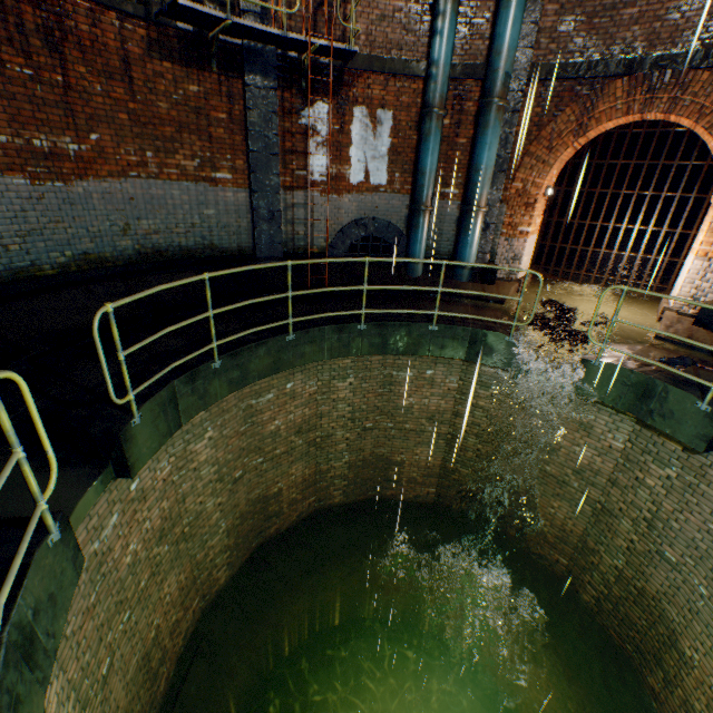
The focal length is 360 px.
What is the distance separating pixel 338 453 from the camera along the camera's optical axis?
841 cm

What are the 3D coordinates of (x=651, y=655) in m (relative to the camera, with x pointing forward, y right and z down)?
(6.00, 4.96, 5.04)

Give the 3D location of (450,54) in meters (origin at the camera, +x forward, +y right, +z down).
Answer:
(7.54, 1.99, -6.40)

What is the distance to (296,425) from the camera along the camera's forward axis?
7441 mm

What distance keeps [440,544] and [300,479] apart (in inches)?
182

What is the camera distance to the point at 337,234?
9.23m

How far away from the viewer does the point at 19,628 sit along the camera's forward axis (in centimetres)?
209

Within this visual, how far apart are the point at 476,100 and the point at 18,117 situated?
28.3ft

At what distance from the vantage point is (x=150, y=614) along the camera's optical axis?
509 centimetres

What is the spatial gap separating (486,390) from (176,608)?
22.6 ft

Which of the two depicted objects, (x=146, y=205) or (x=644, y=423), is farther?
(x=146, y=205)

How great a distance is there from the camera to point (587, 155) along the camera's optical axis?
41.7 feet

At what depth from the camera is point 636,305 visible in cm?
944

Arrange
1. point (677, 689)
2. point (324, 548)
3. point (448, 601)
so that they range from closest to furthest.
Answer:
point (677, 689) < point (324, 548) < point (448, 601)

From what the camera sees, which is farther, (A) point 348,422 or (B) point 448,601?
(B) point 448,601

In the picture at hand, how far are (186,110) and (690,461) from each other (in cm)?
1051

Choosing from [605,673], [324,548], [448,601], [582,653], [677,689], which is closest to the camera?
[677,689]

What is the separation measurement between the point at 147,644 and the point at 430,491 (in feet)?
21.2

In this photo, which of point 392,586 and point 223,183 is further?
point 392,586

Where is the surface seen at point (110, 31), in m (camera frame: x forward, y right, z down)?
(5.78, -3.98, -5.26)

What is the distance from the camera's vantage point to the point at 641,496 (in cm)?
601

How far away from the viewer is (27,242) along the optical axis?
18.4 feet

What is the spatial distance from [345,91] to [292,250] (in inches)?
146
